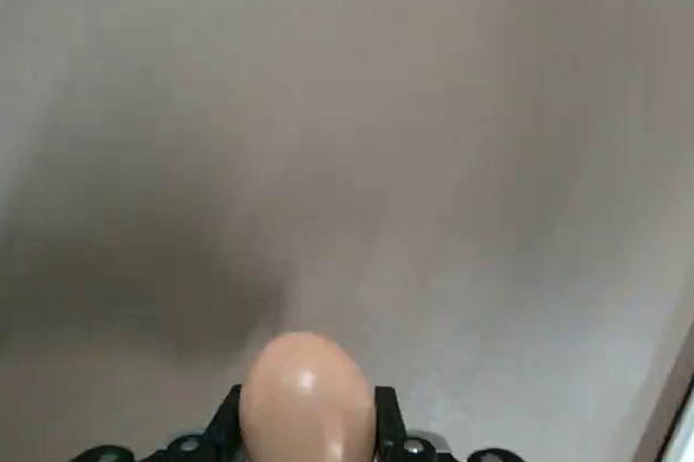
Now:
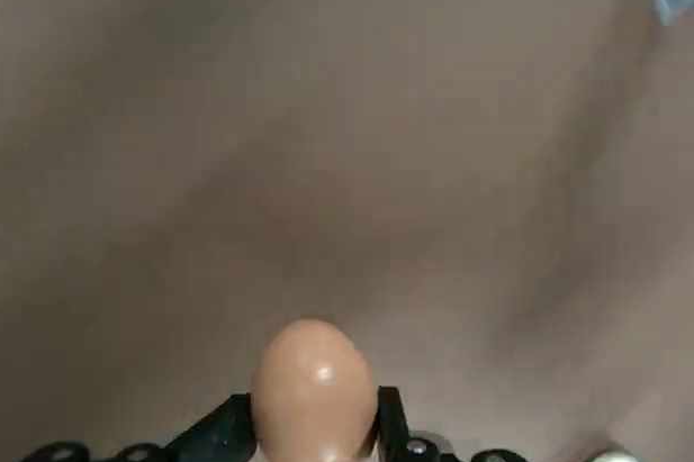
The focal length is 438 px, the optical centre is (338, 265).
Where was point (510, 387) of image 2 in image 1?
[602, 196]
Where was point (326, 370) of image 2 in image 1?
moved
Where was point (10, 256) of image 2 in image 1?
out of view
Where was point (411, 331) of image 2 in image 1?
[413, 152]
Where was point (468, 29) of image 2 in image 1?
out of view
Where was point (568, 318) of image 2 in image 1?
[650, 58]
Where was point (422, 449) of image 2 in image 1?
on the gripper
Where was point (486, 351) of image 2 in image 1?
[545, 150]
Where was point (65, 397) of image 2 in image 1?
out of view
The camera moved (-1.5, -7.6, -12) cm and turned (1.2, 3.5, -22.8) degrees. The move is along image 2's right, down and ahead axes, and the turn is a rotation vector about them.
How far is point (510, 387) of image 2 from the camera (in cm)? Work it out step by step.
Same point in image 1: (602, 196)
Lens distortion: small
Without the rotation = (602, 196) rotated by (-1.2, -3.5, 22.8) degrees = (571, 306)
Parallax in y = 306 - 387 = -81 px
Pixels from centre = 306 - 265 = 41 px
Depth = (focal length × move down - pixels from centre × move ahead) / parallax = (438 × (-7.6) - 41 × (-12)) / (-81) = (-3328.8 - (-492)) / (-81) = -2836.8 / (-81) = 35.0 cm
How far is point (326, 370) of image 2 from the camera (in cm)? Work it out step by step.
Same point in image 1: it moved, so can't triangulate
Depth by eye ≈ 13.8 cm
